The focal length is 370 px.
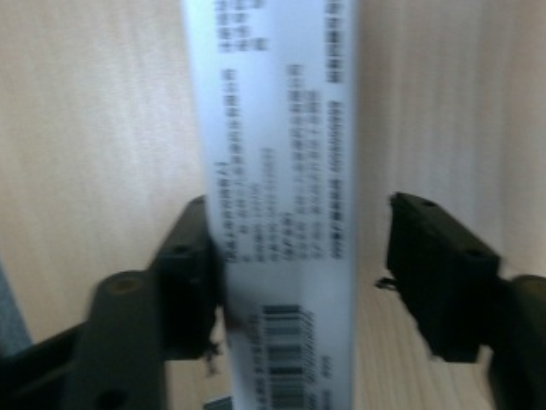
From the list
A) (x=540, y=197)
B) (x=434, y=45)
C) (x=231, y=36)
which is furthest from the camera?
(x=540, y=197)

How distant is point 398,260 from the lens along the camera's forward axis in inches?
3.82

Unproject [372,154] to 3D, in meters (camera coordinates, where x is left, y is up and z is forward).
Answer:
(-0.044, 0.022, 0.163)

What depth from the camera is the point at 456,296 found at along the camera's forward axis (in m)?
0.074

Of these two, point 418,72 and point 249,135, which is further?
point 418,72

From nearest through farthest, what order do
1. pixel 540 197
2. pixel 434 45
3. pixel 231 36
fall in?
pixel 231 36, pixel 434 45, pixel 540 197

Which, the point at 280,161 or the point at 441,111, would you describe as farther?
the point at 441,111

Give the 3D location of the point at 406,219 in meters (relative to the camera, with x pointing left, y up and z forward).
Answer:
(-0.034, -0.004, 0.094)

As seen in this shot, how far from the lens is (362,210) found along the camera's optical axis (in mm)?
172

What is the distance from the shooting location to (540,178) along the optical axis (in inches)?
6.53

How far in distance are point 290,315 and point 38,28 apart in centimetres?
14.8

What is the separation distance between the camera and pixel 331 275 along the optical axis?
98 millimetres

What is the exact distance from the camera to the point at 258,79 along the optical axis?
0.221ft

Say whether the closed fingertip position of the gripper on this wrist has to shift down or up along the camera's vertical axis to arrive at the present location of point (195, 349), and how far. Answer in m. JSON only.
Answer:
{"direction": "down", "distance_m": 0.024}

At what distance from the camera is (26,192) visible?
16.7 centimetres

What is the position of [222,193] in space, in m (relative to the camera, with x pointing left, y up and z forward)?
(0.010, 0.002, 0.075)

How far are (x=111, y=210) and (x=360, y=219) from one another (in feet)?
0.379

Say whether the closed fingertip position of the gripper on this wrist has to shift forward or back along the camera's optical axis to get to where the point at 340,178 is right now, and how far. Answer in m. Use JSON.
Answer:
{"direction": "back", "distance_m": 0.023}

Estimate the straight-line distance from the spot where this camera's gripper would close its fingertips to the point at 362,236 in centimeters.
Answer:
7.3

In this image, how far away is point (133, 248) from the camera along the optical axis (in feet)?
0.581

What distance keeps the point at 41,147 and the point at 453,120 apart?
17.8cm

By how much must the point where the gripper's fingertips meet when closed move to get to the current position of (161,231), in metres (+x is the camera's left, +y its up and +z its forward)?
(0.061, -0.006, 0.062)

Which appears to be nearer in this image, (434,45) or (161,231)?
(434,45)

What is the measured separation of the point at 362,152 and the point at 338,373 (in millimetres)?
93

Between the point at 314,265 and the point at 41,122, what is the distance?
0.135 metres

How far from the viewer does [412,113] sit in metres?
0.157

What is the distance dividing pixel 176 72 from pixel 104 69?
0.096 ft
